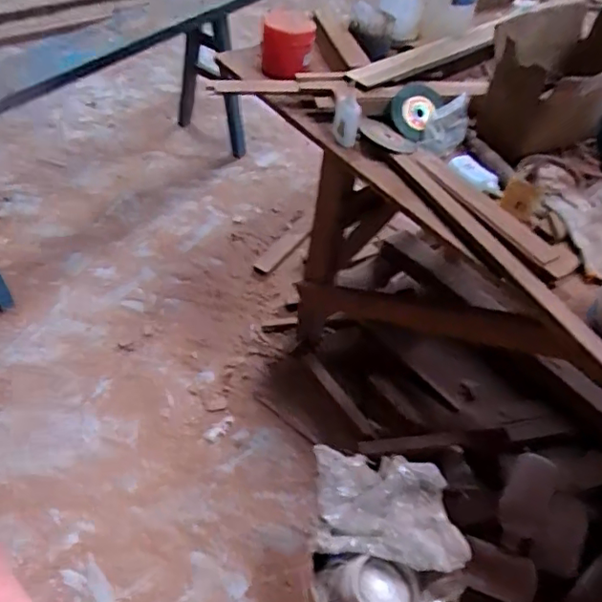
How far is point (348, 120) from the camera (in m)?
0.922
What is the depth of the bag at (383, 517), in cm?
93.0
